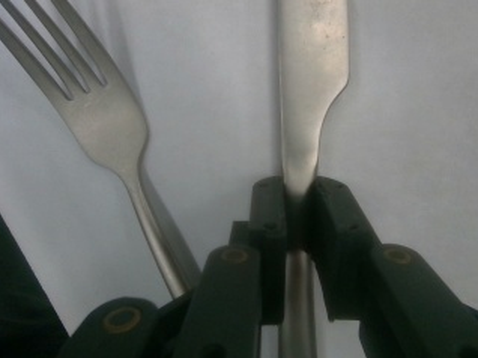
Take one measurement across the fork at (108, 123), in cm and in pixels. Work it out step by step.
True span ≈ 2.3 cm
Endpoints: (80, 144), (137, 104)
Span in the image = sqrt((137 - 80)^2 + (144 - 104)^2) = 70 px
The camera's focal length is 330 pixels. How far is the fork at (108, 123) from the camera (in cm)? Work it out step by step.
Depth = focal length * true span / span in the image = 330 * 2.3 / 70 = 10.8 cm
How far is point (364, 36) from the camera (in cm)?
10.3
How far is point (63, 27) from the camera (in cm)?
10.0
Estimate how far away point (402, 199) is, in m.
0.11
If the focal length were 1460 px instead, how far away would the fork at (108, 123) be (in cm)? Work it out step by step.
Depth = focal length * true span / span in the image = 1460 * 2.3 / 70 = 48.0 cm
